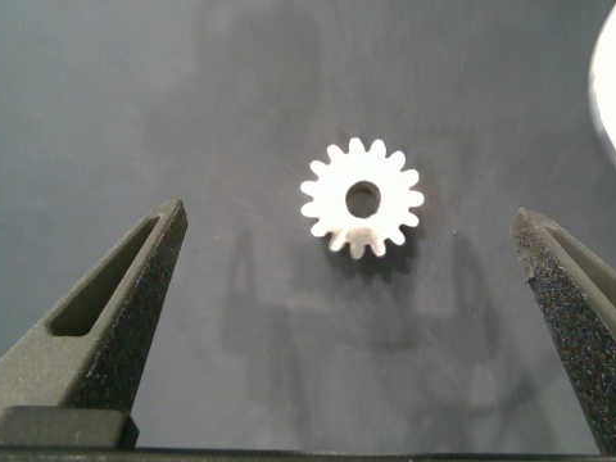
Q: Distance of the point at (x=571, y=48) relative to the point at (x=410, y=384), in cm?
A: 17.5 cm
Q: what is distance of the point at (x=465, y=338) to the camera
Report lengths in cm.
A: 19.5 cm
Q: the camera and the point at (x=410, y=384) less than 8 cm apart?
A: no
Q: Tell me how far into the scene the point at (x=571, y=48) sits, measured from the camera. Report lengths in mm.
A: 191 mm
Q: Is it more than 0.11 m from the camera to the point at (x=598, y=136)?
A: yes
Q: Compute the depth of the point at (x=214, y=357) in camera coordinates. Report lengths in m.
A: 0.202 m
